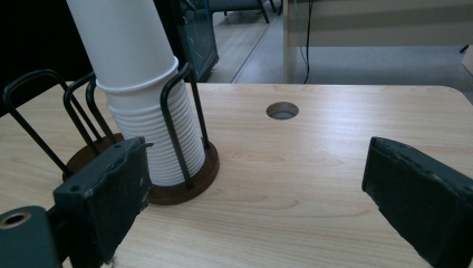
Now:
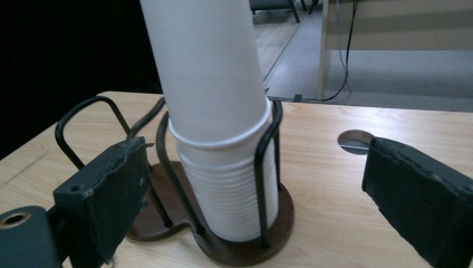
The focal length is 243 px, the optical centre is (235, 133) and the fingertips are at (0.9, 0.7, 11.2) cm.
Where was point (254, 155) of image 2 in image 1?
[160, 98]
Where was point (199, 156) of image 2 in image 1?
[120, 103]
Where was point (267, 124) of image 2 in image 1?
[172, 75]
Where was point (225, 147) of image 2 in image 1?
[138, 91]
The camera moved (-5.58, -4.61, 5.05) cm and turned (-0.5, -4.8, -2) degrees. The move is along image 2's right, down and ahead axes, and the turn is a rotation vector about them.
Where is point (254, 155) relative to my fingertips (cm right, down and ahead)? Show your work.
Match in image 1: (160, 98)
Lens distortion: small
Without the rotation = (160, 98) rotated by (0.5, 4.8, 2) degrees = (183, 94)
Disparity in x = 183 − 254 = -71 px
Pixels from centre = 183 − 235 = -52 px
Depth = (focal length × move right − pixels from centre × move ahead) ÷ disparity = (243 × (-5.58) − (-52) × 5.05) ÷ (-71) = (-1355.94 − (-262.6)) ÷ (-71) = -1093.34 ÷ (-71) = 15.4 cm
Right of the camera = (x − centre x) × depth ÷ focal length = (254 − 235) × 15.4 ÷ 243 = 1.2 cm
Down from the camera = (y − centre y) × depth ÷ focal length = (155 − 133) × 15.4 ÷ 243 = 1.4 cm
From the fingertips = (right, down, depth) − fingertips = (1.2, 1.4, 15.4) − (0.9, 0.7, 11.2) = (0.3, 0.7, 4.2) cm
If I closed now, would that point be between the fingertips? no
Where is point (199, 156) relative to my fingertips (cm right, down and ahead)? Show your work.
Match in image 1: (120, 103)
Lens distortion: small
Without the rotation = (120, 103) rotated by (0.5, 4.8, 2) degrees = (145, 98)
Disparity in y = 98 − 156 = -58 px
Pixels from centre = 98 − 133 = -35 px
Depth = (focal length × move down − pixels from centre × move ahead) ÷ disparity = (243 × (-4.61) − (-35) × 5.05) ÷ (-58) = (-1120.23 − (-176.75)) ÷ (-58) = -943.48 ÷ (-58) = 16.3 cm
Right of the camera = (x − centre x) × depth ÷ focal length = (199 − 235) × 16.3 ÷ 243 = -2.4 cm
Down from the camera = (y − centre y) × depth ÷ focal length = (156 − 133) × 16.3 ÷ 243 = 1.5 cm
From the fingertips = (right, down, depth) − fingertips = (-2.4, 1.5, 16.3) − (0.9, 0.7, 11.2) = (-3.3, 0.8, 5.1) cm
If I closed now, would that point be between the fingertips? no
